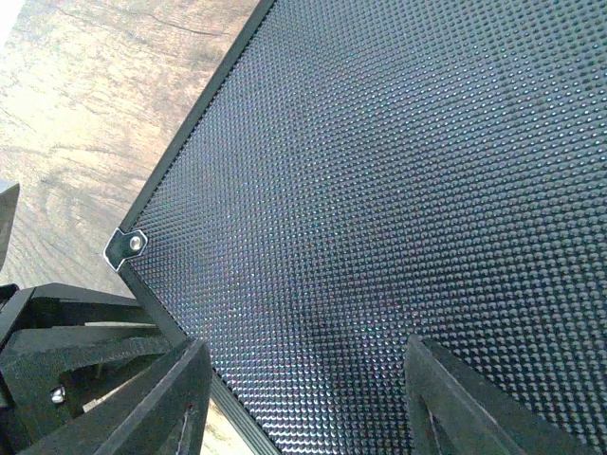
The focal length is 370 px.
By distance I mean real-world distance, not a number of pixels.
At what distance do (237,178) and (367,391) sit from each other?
0.086 m

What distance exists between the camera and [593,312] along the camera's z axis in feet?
0.272

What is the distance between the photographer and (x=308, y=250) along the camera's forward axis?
0.120 m

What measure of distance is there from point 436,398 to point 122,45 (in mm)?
350

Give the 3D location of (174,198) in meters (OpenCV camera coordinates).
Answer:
(-0.053, -0.012, 0.154)

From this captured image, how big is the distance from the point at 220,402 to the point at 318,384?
0.120 feet

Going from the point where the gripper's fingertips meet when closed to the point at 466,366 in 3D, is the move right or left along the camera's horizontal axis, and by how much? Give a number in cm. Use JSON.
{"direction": "right", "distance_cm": 3.1}

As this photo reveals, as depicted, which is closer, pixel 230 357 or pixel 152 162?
pixel 230 357

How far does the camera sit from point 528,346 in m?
0.087

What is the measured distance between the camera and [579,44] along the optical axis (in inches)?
3.82

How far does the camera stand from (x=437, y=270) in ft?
0.329

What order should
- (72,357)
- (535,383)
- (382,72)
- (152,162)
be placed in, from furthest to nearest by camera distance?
(152,162)
(72,357)
(382,72)
(535,383)

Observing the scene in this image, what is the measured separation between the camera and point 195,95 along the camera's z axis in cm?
25.4

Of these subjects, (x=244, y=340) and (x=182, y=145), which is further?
(x=182, y=145)

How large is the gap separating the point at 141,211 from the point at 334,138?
0.299 feet

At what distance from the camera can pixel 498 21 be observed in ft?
0.357

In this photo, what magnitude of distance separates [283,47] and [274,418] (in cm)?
13.3

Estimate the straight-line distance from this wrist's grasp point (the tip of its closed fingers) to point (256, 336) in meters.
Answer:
0.031

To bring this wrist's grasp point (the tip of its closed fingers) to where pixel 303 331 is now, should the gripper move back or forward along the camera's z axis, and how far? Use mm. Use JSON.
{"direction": "forward", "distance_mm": 19}

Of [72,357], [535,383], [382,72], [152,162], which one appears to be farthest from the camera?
[152,162]

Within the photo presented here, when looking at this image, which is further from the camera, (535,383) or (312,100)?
(312,100)

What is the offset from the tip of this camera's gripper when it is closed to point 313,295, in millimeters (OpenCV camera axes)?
(2, -13, 21)

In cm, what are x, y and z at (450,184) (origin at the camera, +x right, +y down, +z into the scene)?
(4.2, -1.2, 10.4)

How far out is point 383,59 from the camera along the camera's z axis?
0.124 m

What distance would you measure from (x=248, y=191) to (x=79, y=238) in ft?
0.682

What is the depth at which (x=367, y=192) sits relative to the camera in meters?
0.115

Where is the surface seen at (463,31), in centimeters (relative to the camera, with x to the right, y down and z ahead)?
(5.0, -6.0, 11.3)
